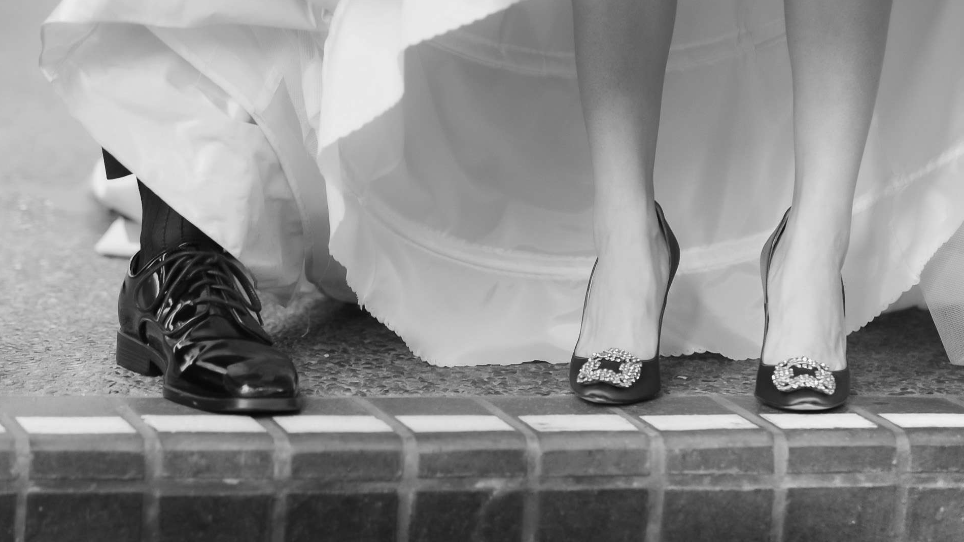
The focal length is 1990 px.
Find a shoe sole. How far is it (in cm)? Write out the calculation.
Location: (156, 368)
Edge pixels: (114, 351), (295, 412)
Size in pixels = sqrt((295 - 114)**2 + (412 - 351)**2) = 191 px
Physical size ~ 15.3 cm
Distance from the camera = focal length * physical size / size in pixels = 1990 * 15.3 / 191 = 159.4 cm
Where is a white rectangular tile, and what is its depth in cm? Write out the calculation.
Location: (203, 424)
Edge pixels: (143, 421), (265, 428)
Size in pixels = sqrt((265 - 143)**2 + (428 - 421)**2) = 122 px
Physical size ~ 8.9 cm
Distance from the camera = focal length * physical size / size in pixels = 1990 * 8.9 / 122 = 145.2 cm
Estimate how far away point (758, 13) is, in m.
1.815
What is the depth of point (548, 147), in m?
1.842
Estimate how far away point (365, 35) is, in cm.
152.9
